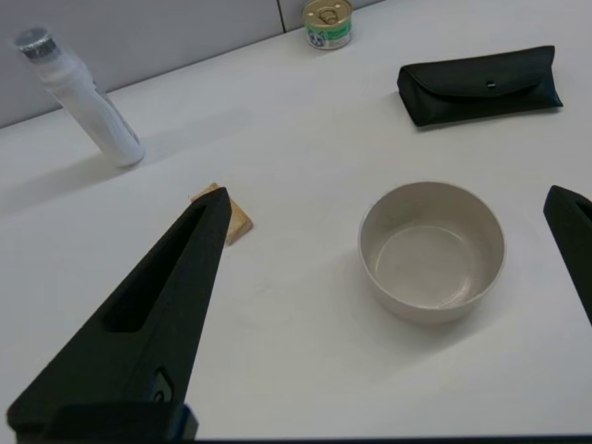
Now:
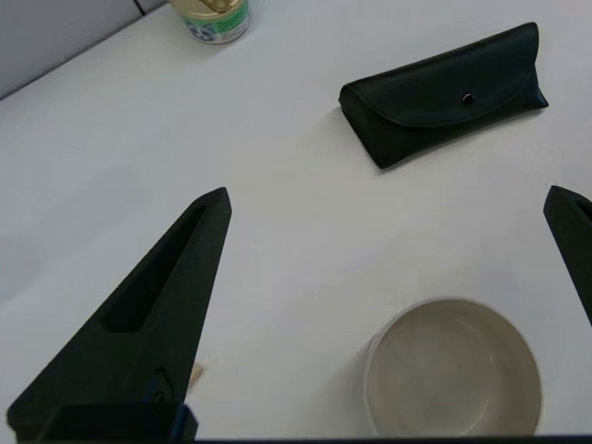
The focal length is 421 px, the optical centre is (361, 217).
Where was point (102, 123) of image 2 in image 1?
[241, 82]
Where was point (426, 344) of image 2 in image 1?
[426, 242]
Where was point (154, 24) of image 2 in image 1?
[290, 37]
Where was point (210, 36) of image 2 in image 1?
[321, 42]
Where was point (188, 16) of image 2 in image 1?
[310, 26]
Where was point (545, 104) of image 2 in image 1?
[560, 104]
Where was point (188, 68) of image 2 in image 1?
[303, 60]
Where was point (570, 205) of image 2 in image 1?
on the gripper
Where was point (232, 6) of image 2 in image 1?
[339, 23]
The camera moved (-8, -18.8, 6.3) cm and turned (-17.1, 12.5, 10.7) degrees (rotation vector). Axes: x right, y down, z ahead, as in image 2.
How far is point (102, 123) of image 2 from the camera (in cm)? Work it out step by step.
Match in image 1: (241, 82)
Lens distortion: small
With the camera's turn undone = (241, 82) rotated by (17.1, -12.5, -10.7) degrees = (59, -58)
Parallax in y = -58 − 123 = -181 px
Pixels from centre = -58 − 217 = -275 px
Depth = (focal length × move down − pixels from centre × move ahead) ÷ parallax = (421 × (-18.8) − (-275) × 6.3) ÷ (-181) = (-7914.8 − (-1732.5)) ÷ (-181) = -6182.3 ÷ (-181) = 34.2 cm
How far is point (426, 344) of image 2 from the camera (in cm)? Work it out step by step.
Match in image 1: (426, 242)
Lens distortion: small
With the camera's turn undone = (426, 242) rotated by (17.1, -12.5, -10.7) degrees = (326, 111)
Parallax in y = 111 − 344 = -233 px
Pixels from centre = 111 − 217 = -106 px
Depth = (focal length × move down − pixels from centre × move ahead) ÷ parallax = (421 × (-18.8) − (-106) × 6.3) ÷ (-233) = (-7914.8 − (-667.8)) ÷ (-233) = -7247 ÷ (-233) = 31.1 cm
